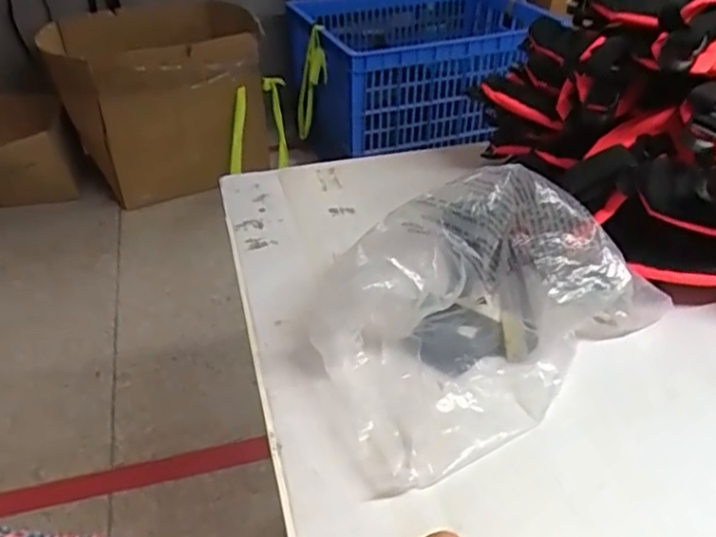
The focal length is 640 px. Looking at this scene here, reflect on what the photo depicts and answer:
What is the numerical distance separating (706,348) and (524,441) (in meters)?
0.222

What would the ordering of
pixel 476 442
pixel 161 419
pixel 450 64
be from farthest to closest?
1. pixel 450 64
2. pixel 161 419
3. pixel 476 442

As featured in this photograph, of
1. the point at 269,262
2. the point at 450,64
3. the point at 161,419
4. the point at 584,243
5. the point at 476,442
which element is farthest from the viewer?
the point at 450,64

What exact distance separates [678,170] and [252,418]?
105.9cm

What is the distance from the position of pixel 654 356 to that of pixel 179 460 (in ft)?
3.552

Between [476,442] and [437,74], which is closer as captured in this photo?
[476,442]

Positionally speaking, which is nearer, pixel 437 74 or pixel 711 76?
pixel 711 76

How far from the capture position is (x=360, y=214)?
786mm

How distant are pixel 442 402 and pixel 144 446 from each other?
1.073 m

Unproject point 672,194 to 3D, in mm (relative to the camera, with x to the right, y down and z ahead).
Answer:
(294, -70, 595)

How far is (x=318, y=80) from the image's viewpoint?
229.5 cm

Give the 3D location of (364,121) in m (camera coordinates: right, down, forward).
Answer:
(0.022, -0.533, 2.321)

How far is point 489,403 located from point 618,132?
0.318 metres

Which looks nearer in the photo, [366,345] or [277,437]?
[277,437]

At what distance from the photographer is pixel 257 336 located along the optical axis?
1.948 feet

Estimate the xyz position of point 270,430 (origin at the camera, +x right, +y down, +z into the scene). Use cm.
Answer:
(-7.0, 12.9, 51.0)

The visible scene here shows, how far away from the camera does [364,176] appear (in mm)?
846

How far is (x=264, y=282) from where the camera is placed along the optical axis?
65.8cm

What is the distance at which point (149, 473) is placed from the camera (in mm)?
1354

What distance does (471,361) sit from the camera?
0.562 m

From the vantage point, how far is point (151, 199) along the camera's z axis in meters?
2.654

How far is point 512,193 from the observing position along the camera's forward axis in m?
0.566

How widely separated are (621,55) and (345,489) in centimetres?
50.0
